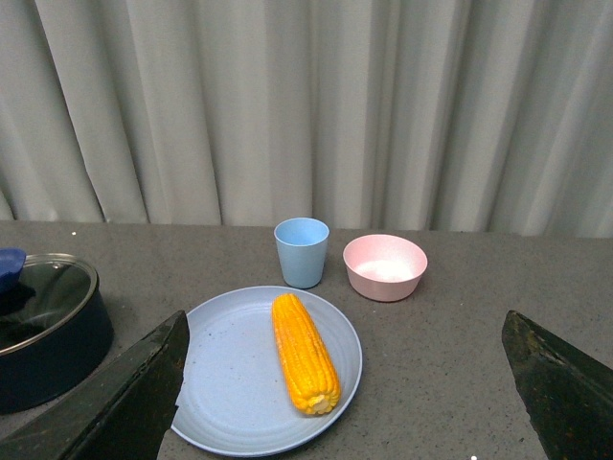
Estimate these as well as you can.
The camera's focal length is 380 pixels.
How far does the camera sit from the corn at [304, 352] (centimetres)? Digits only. 39.1
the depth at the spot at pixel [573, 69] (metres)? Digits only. 0.559
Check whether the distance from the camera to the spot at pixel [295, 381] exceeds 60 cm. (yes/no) No.
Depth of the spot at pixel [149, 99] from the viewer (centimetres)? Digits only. 59.3
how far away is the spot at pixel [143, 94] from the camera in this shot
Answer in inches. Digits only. 24.1
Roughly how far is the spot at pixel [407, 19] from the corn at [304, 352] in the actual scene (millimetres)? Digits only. 500
